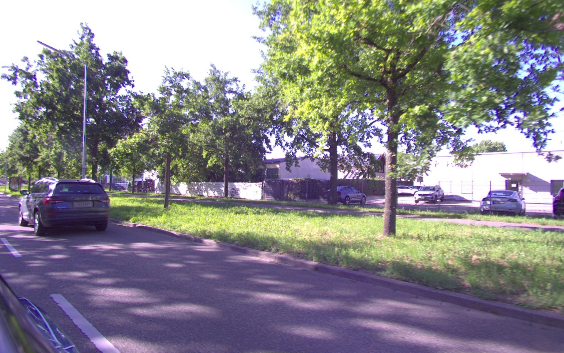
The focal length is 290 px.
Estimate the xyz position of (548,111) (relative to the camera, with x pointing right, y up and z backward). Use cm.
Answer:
(331, 76, -358)

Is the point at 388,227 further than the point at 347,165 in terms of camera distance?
No

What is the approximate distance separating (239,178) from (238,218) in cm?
2776

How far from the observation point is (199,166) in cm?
3571

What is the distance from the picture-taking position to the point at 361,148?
62.4 ft

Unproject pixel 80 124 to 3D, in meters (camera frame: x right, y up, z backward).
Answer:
(-14.08, 3.51, -20.99)

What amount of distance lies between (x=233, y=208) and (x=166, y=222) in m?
5.28

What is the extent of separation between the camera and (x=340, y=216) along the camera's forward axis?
1186 centimetres

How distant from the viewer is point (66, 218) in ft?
23.1

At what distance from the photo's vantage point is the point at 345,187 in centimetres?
2197

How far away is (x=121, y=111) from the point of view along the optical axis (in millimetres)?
24121

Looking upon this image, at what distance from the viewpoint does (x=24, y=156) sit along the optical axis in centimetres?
3616

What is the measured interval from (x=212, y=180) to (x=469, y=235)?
34.1 metres

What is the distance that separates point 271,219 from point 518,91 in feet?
26.9

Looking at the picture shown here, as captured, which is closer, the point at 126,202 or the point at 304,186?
the point at 126,202

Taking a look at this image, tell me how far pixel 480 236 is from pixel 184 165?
41041 millimetres

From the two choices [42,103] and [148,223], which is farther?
[42,103]

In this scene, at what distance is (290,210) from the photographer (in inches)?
584

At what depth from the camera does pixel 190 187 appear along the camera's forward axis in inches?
1482

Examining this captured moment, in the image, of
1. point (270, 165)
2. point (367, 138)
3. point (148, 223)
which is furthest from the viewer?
point (270, 165)

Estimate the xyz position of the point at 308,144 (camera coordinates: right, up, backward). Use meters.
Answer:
(2.05, 1.99, -19.61)

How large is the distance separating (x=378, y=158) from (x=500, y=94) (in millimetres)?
15922

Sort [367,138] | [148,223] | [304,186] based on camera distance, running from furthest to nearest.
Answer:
1. [304,186]
2. [367,138]
3. [148,223]
